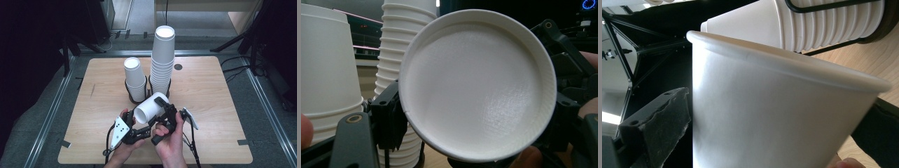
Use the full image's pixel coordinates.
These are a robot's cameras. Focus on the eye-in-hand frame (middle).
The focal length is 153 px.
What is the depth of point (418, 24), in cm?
21.8
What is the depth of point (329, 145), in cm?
6.6
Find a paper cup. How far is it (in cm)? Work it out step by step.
Position in the image: (477, 85)
Edges: (399, 85), (556, 85)
Apparent size = 556 - 399 = 157 px
Physical size ≈ 8.0 cm
Distance = focal length · physical size / apparent size = 153 · 8.0 / 157 = 7.8 cm
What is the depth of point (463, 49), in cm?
8.9
